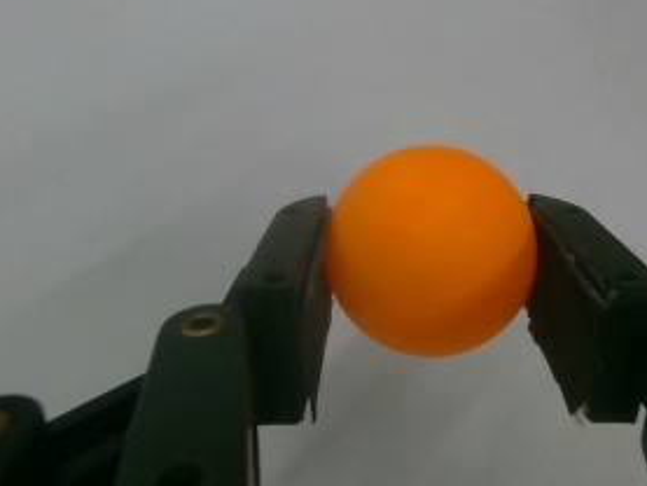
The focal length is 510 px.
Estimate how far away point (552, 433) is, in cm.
15.5
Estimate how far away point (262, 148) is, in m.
0.187
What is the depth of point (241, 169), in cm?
18.1
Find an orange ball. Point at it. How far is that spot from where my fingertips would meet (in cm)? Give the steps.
Where the fingertips would meet: pixel (422, 239), depth ≈ 11.4 cm
Orange ball: pixel (430, 239), depth ≈ 7.0 cm
Forward = object depth − fingertip depth = 7.0 − 11.4 = -4.4 cm
Right of the fingertips ≈ -0.2 cm
Down from the fingertips ≈ -0.3 cm
Total distance = √(forward² + right² + down²) = √((-4.4)² + (-0.2)² + (-0.3)²) = 4.4 cm
